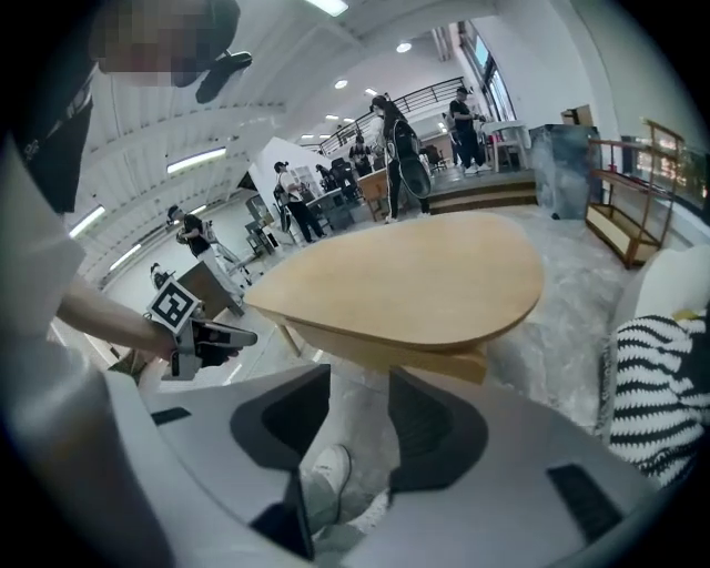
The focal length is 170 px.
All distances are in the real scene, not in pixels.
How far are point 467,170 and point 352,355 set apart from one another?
12.236 feet

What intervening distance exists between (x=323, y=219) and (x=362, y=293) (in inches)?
145.81

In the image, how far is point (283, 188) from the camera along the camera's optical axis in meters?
2.378

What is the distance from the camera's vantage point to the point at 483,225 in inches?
13.32

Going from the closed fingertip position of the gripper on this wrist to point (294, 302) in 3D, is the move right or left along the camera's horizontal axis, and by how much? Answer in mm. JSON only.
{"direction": "left", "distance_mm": 149}

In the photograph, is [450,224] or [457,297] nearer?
[457,297]

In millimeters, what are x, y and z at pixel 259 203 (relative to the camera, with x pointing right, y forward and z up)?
(-3291, 4697, 2662)

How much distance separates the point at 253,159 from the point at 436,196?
4.448m

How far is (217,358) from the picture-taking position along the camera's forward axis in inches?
8.44

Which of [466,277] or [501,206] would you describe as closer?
[466,277]

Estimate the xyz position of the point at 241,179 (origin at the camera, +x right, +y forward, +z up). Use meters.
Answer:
(-3.536, 3.907, 3.163)

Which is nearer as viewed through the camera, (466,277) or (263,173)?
(466,277)

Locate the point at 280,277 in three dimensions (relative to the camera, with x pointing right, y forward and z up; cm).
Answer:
(-30.7, 61.1, 2.6)

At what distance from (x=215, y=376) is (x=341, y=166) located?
4080 mm

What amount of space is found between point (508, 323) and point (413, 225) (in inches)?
17.09

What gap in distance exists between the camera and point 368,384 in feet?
1.953

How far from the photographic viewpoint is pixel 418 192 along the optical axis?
1.579 meters

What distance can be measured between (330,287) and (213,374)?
141.3 centimetres

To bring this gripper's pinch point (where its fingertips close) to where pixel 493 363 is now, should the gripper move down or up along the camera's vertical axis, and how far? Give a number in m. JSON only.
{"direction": "down", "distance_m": 0.218}

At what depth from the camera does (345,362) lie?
2.386 ft

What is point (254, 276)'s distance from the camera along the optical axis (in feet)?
9.066

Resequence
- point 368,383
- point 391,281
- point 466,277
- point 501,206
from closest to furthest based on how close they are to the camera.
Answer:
point 466,277 < point 391,281 < point 368,383 < point 501,206

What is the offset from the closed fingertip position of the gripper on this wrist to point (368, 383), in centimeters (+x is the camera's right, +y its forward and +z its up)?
(4.4, 49.3, -33.3)

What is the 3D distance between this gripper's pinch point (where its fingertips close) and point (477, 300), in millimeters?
183

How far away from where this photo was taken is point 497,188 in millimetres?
1538

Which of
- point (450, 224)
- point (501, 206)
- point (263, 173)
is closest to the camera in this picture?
point (450, 224)

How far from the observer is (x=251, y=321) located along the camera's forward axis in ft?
4.790
